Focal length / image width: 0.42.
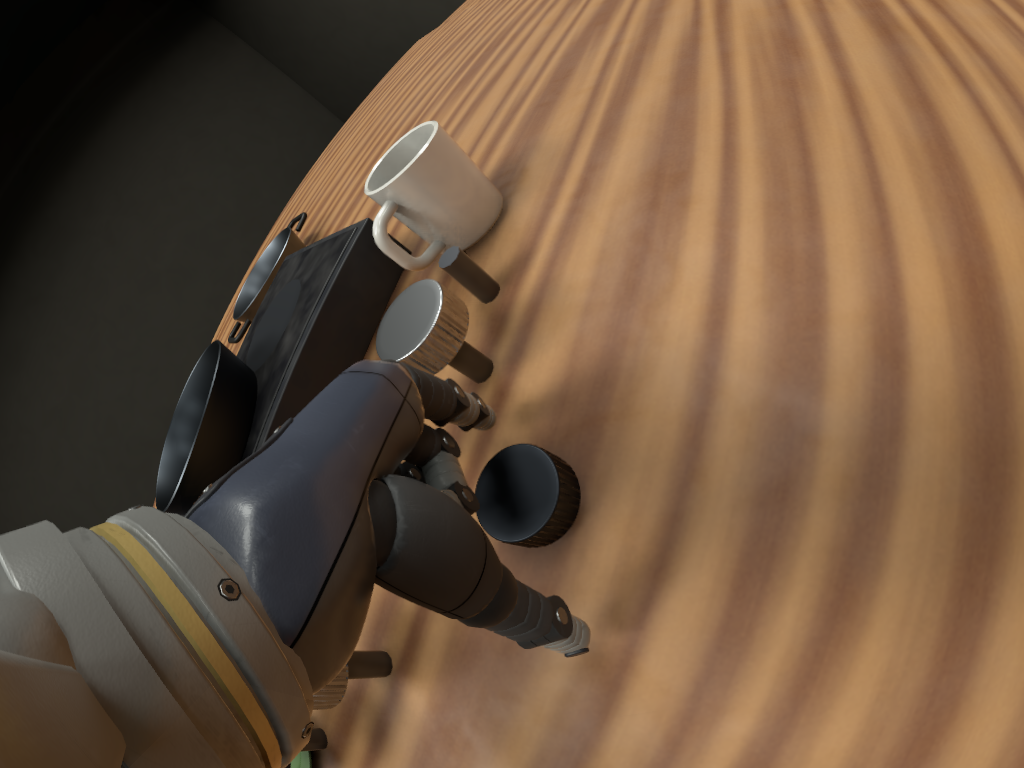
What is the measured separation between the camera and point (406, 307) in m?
0.230

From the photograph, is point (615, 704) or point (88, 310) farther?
point (88, 310)

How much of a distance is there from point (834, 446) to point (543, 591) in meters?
0.145

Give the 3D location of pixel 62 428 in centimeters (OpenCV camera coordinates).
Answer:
(-581.1, 57.5, 335.5)

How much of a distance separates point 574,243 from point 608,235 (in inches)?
0.98

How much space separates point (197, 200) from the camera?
15.058ft

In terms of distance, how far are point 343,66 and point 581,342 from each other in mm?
7176

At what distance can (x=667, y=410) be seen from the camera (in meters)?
0.191

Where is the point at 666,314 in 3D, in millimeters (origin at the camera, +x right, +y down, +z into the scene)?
(80, -36, 211)

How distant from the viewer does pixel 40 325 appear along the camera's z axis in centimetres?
302.9

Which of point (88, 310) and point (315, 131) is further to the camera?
point (315, 131)

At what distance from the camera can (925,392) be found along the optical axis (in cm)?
11.9

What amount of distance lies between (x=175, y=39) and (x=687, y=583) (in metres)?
8.147

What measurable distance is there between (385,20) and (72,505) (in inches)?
301.71

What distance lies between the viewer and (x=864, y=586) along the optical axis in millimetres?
110

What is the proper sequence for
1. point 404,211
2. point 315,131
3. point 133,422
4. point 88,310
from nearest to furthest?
point 404,211 → point 88,310 → point 133,422 → point 315,131

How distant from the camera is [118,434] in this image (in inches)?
158.47

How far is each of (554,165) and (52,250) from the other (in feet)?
21.882

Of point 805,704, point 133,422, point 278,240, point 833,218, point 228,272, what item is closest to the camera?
point 805,704

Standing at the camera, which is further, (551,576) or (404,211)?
(404,211)

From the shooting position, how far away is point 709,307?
19.8 centimetres

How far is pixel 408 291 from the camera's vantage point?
0.237 meters

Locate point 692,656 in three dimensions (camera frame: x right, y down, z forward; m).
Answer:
(0.072, 0.109, 0.138)
